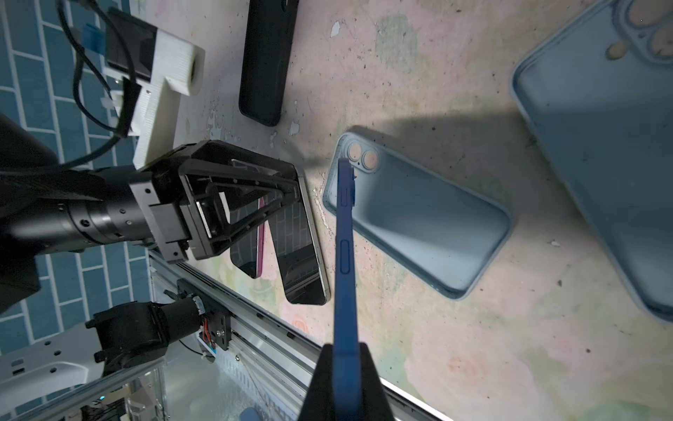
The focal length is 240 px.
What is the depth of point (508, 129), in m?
0.15
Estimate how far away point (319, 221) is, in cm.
25.5
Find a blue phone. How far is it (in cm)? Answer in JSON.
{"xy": [344, 237], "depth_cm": 10.0}
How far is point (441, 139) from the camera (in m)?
0.17
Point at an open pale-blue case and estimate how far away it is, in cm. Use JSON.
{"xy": [419, 218], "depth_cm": 19.1}
